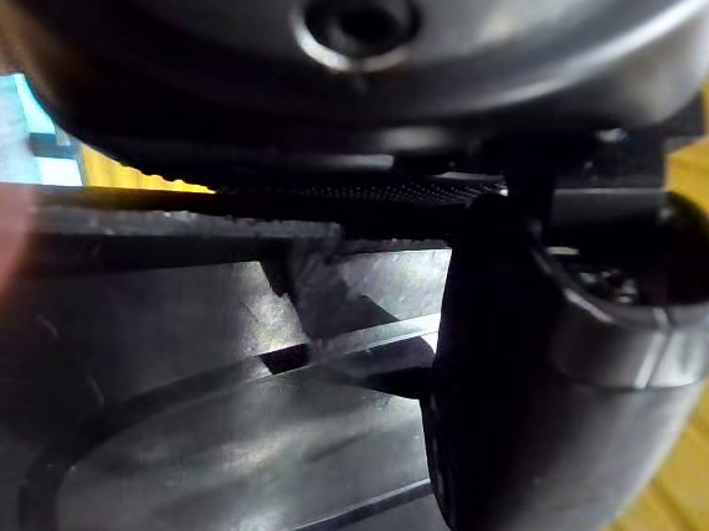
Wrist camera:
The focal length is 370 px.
estimated depth of the surface at (154, 207) (centimetres) = 6
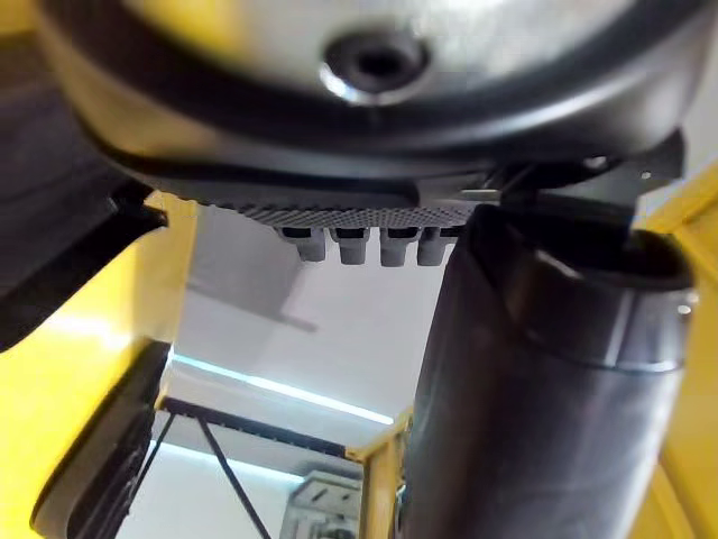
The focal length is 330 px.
estimated depth of the surface at (89, 155) (centimetres) = 20
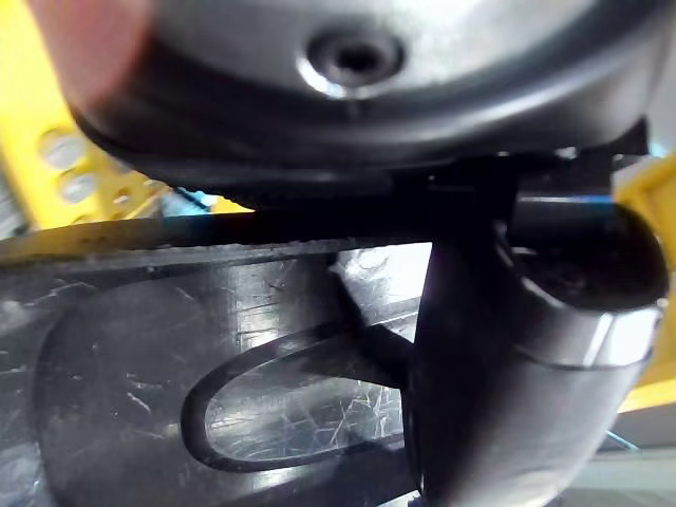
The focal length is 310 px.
estimated depth of the surface at (180, 387) (centimetres) = 10
